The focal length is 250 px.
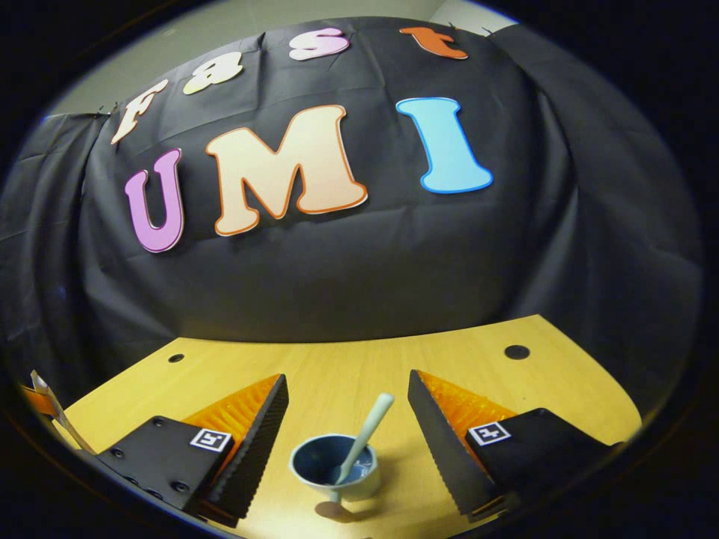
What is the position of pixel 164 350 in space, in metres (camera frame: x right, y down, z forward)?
(-0.636, 0.299, 0.549)

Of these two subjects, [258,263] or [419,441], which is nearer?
[419,441]

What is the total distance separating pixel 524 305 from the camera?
21.61 inches

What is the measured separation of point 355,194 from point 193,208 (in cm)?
42.2

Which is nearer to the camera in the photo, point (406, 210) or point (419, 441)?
point (419, 441)

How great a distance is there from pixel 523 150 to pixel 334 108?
0.500 m

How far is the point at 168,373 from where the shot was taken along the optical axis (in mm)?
418

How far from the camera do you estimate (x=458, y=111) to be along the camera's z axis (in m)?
0.450

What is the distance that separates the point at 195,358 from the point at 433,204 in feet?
2.537

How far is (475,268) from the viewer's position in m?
0.528

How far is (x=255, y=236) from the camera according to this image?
0.538 meters

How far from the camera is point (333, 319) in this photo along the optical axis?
1.902ft

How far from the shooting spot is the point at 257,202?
518mm

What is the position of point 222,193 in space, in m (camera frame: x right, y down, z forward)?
(-0.338, -0.219, 0.503)

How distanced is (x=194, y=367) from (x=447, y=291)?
68.7 cm

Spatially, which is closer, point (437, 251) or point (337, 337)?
point (437, 251)

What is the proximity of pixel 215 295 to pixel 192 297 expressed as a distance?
83mm

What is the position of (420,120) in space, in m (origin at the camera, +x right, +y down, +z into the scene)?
(0.156, -0.418, 0.471)

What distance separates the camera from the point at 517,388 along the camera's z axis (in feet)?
0.920

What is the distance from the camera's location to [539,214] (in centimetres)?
48.5

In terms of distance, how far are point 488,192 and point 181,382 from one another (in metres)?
0.897
